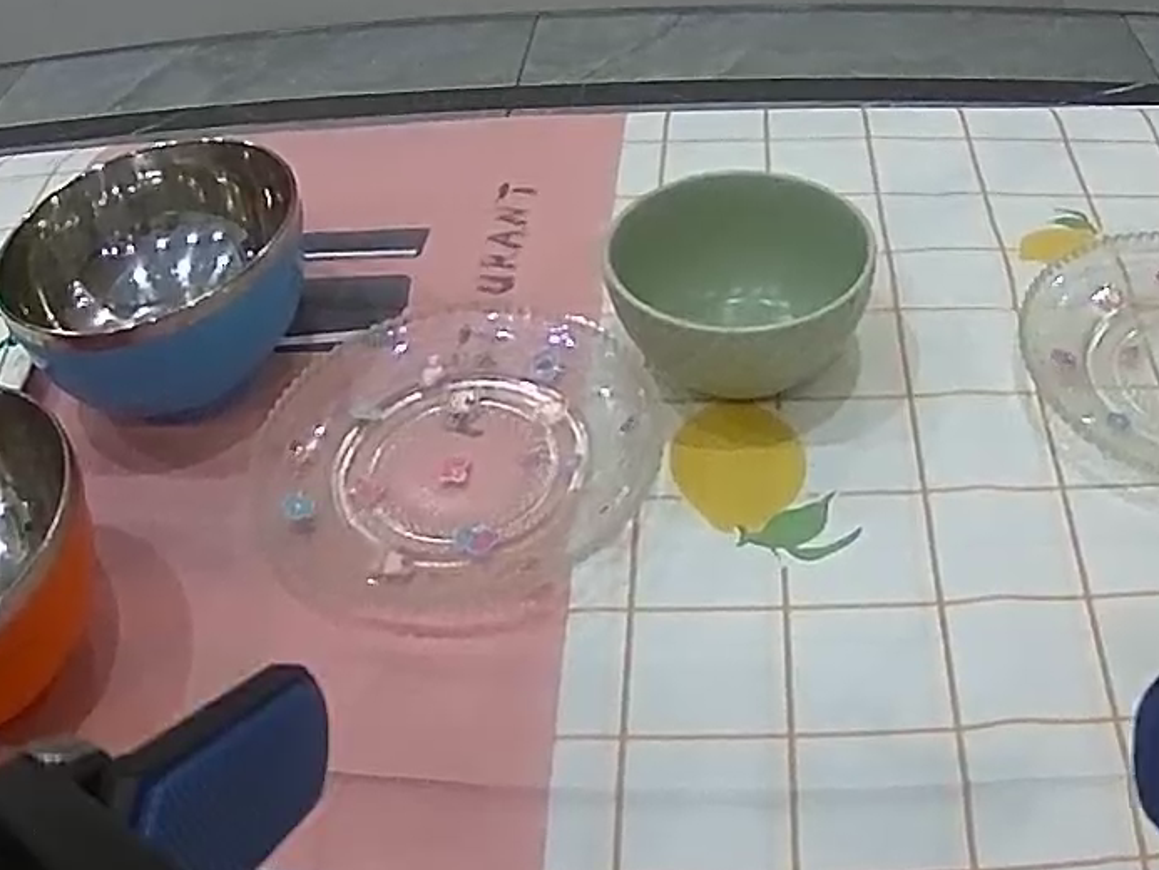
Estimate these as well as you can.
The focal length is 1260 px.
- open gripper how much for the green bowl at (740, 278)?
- 0.099 meters.
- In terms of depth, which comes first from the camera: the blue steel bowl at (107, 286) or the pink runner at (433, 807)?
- The pink runner.
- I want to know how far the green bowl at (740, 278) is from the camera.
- 0.501 meters.
